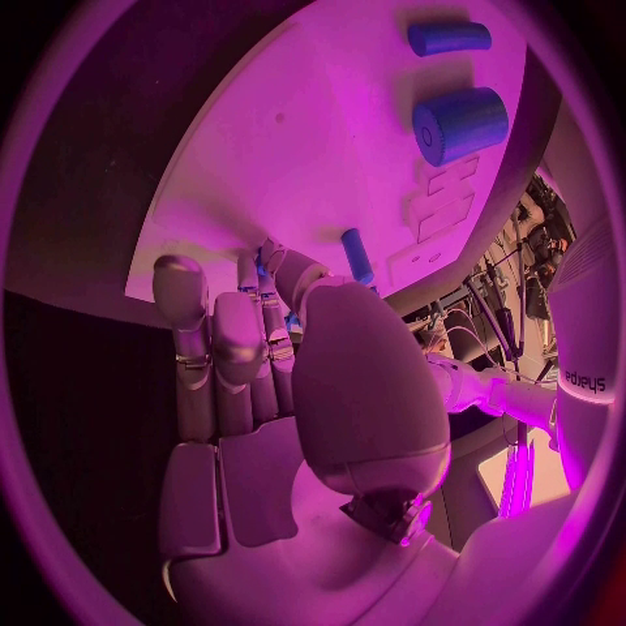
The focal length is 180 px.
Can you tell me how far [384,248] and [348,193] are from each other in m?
0.10

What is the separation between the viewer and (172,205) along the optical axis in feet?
0.26

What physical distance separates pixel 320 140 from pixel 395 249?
6.51 inches

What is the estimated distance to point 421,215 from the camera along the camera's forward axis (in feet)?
0.44

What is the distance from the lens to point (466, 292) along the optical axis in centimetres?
112.6

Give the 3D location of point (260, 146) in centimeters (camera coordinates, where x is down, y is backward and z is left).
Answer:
(-6.9, -7.5, 2.5)

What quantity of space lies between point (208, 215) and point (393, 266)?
0.23 meters

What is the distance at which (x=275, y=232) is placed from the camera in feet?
0.42

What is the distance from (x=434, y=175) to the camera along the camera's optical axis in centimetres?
10.3

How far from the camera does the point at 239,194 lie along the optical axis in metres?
0.09

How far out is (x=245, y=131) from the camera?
66 mm

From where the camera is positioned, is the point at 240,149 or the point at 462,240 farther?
the point at 462,240

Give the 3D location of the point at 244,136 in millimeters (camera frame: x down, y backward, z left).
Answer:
(-70, -67, 32)

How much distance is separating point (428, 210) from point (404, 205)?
2.3 cm

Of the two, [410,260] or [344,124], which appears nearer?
[344,124]

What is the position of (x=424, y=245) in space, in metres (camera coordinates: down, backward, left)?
(-0.071, -0.199, -0.156)

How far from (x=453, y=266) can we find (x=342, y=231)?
37.7 centimetres

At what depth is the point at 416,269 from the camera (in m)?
0.27

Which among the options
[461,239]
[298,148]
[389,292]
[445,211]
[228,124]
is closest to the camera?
[228,124]

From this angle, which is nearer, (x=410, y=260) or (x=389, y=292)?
(x=410, y=260)

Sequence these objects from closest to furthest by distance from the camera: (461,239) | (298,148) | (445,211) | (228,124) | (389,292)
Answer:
1. (228,124)
2. (298,148)
3. (445,211)
4. (461,239)
5. (389,292)

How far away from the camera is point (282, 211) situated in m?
0.11

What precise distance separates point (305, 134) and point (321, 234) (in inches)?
2.82
